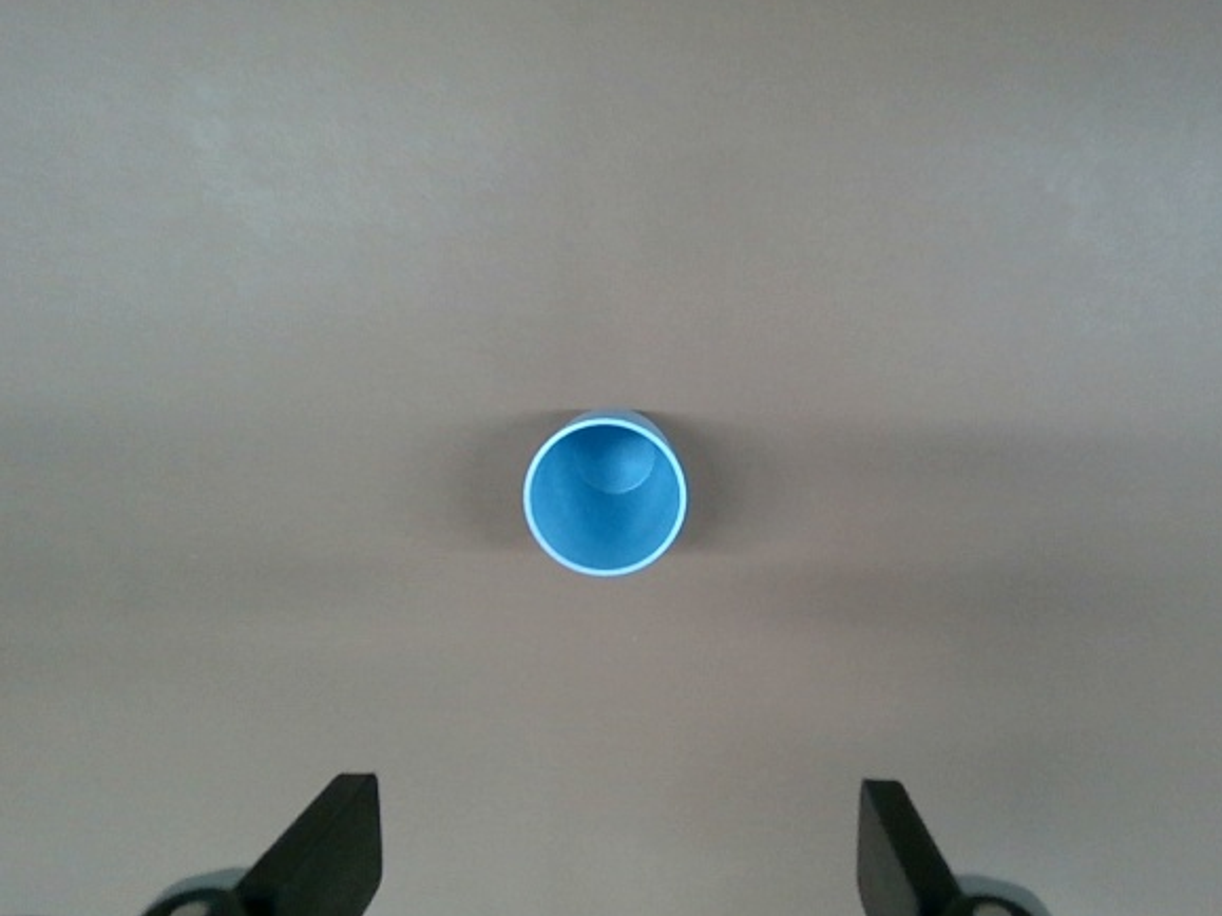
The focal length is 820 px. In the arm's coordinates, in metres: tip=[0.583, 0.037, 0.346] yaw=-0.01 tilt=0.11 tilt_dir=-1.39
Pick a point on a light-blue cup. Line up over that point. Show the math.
Light-blue cup: at (606, 497)
Spot straight below the gripper: (645, 470)
Gap right in the image ≈ -0.023 m
Gap up in the image ≈ -0.016 m
Image right, in the arm's axes = (cos(yaw), sin(yaw)) = (cos(-0.01), sin(-0.01)) = (1.000, -0.010)
Image up, in the arm's axes = (-sin(yaw), cos(yaw)) = (0.010, 1.000)
Move = gap right × image right + gap up × image up = -0.023 × (1.000, -0.010) + (-0.016) × (0.010, 1.000) = (-0.023, -0.016) m
Goal = tip + move = (0.583, 0.037) + (-0.023, -0.016) = (0.560, 0.021) m
Distance to move = √((-0.023)² + (-0.016)²) = 0.028 m
Lined up before moving (within 0.02 m)? 0.028 ≥ 0.02, so no
